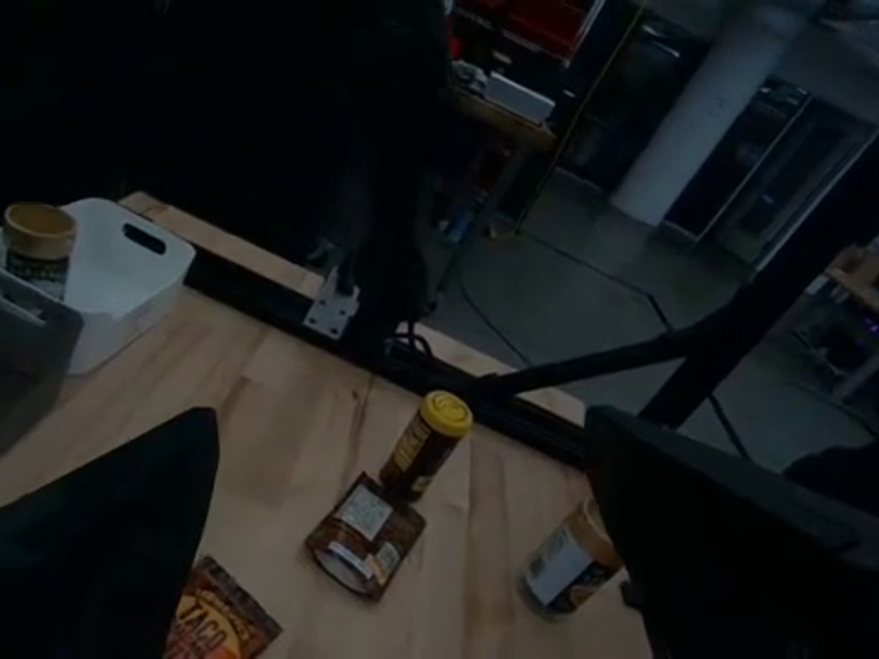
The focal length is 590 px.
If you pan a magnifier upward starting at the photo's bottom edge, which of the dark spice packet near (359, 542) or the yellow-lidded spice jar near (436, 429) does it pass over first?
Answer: The dark spice packet
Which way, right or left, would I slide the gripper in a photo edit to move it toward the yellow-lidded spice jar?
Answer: Right
